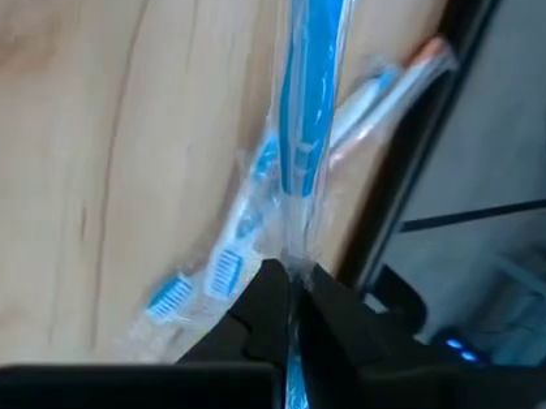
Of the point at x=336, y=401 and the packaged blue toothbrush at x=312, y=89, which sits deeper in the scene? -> the packaged blue toothbrush at x=312, y=89
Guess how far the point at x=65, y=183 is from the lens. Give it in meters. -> 0.166 m
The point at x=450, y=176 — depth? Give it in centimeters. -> 219.7 cm
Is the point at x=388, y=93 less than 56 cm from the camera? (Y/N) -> Y
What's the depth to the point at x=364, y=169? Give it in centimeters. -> 27.0 cm
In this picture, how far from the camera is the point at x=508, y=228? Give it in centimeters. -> 299.8 cm
